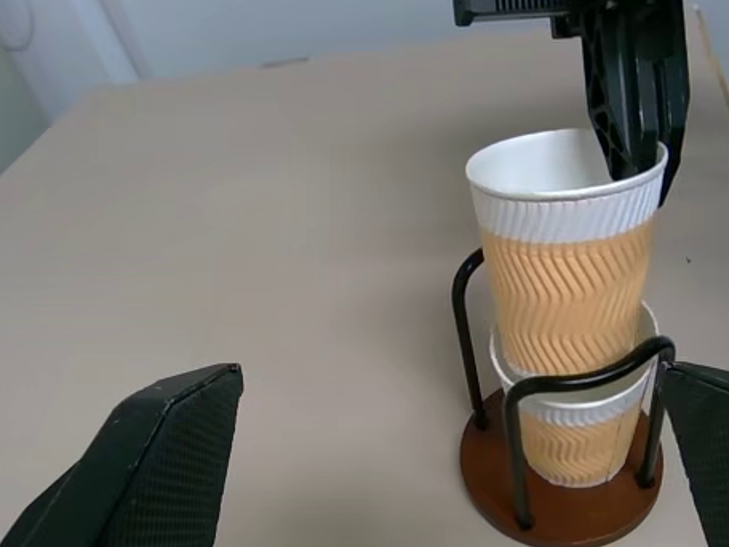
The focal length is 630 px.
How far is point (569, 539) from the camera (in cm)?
28.8
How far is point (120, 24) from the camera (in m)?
0.890
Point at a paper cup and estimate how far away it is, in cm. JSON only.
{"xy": [563, 227], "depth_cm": 20.6}
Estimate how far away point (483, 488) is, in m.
0.310
